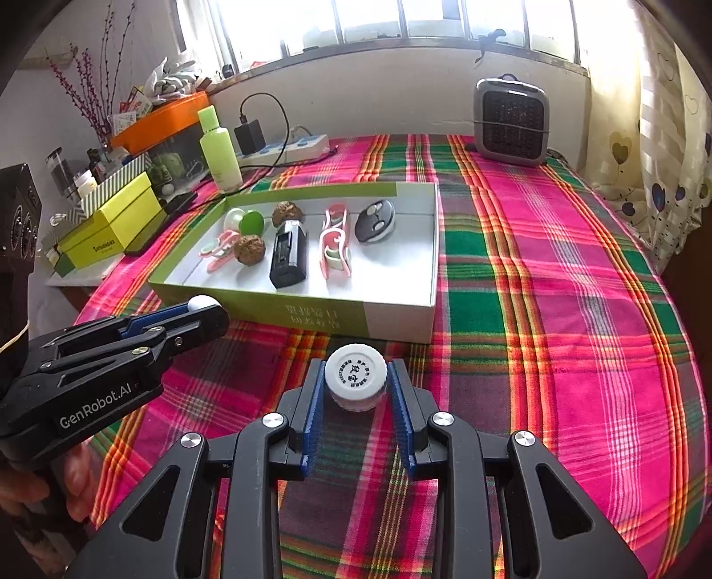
Suppose the planner mirrors the frame horizontally. Which side, left or right, holds the bottle at 216,143?
Right.
To shift a digital zoom from framing the white cap at 354,373 to framing the bottle at 216,143, which horizontal direction must the view pan in the image, left or right?
Left.
If the two were slid sideways, each keeping its distance from the camera, until they overlapped in the picture, which of the bottle at 216,143 or the white cap at 354,373 would be partly hidden?
The bottle.
With only rightward moves allowed in the camera's view, which of the white cap at 354,373 or the dark phone at 181,201 should be moved to close the gap between them?
The dark phone.
